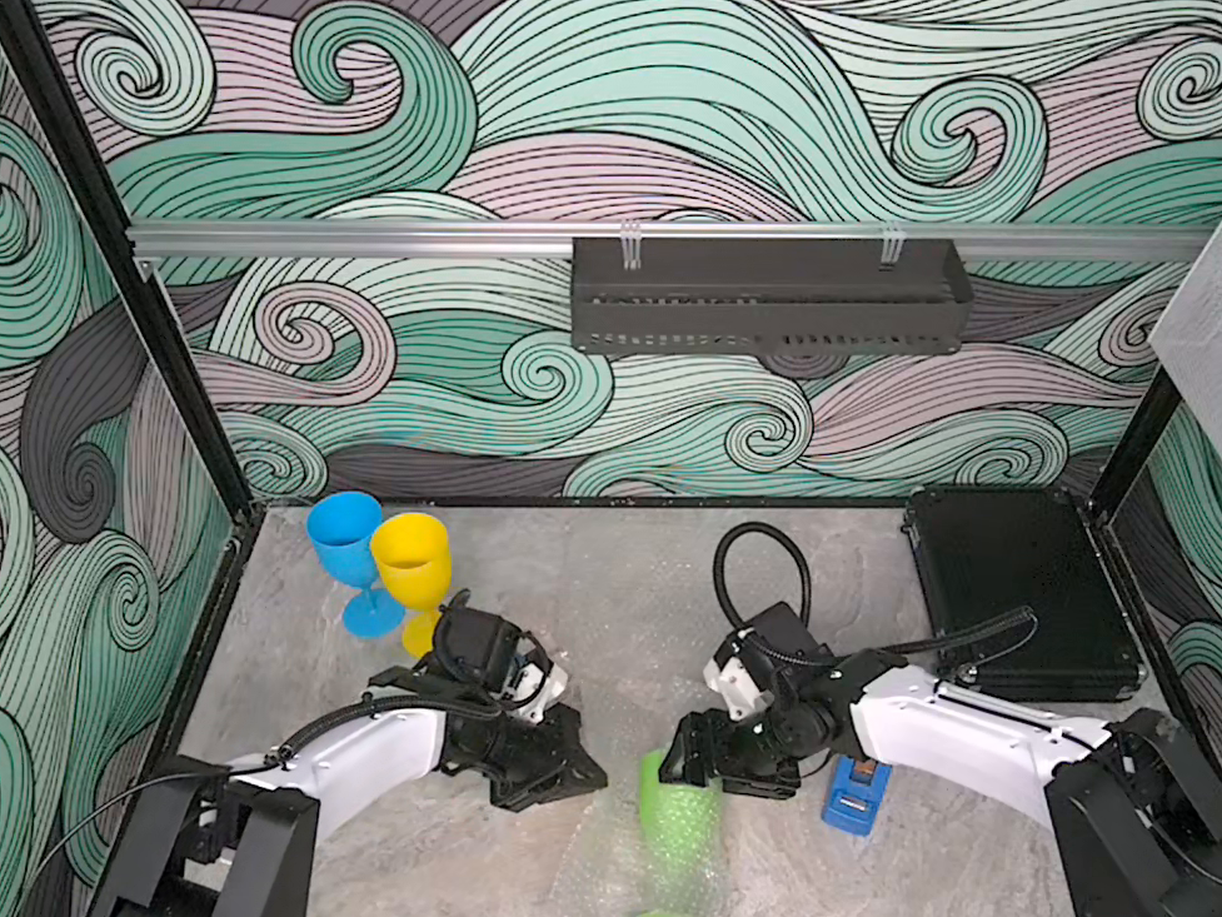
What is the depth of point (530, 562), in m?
1.18
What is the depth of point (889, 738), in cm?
64.6
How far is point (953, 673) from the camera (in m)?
1.01
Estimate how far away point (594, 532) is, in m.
1.20
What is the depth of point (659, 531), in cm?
120.3
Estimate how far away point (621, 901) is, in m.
0.89
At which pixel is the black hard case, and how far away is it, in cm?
(1023, 606), 63.2 cm
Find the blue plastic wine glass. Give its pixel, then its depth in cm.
(339, 523), 99.2 cm
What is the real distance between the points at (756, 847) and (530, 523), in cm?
53.0
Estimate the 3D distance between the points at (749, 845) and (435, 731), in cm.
40.9
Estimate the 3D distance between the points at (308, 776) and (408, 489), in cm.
79.2
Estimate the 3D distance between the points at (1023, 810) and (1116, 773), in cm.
5.7
